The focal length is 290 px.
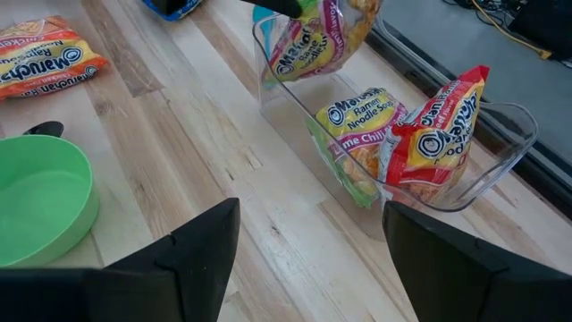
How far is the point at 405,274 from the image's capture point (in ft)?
0.295

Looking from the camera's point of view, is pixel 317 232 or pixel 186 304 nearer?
pixel 186 304

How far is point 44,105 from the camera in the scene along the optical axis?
1.097 ft

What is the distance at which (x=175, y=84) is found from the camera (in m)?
0.377

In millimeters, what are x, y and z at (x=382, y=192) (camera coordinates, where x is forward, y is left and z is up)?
(266, -89, -27)

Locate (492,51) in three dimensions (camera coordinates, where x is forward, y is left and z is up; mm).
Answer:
(2095, -1501, 813)

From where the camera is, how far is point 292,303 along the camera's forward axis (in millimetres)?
256

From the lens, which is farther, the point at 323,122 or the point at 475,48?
the point at 475,48

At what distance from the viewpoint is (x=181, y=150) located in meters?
0.326

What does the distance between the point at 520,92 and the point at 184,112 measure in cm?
226.3

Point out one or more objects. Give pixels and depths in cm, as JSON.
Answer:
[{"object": "packet", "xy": [317, 37], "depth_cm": 27.1}]

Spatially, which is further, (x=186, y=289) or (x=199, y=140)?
(x=199, y=140)

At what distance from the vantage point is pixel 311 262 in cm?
27.7

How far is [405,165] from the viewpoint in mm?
245

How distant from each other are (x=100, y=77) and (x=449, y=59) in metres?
2.195

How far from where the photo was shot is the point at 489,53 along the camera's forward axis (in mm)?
2077

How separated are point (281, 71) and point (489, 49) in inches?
96.45

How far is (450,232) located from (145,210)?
27.7 cm
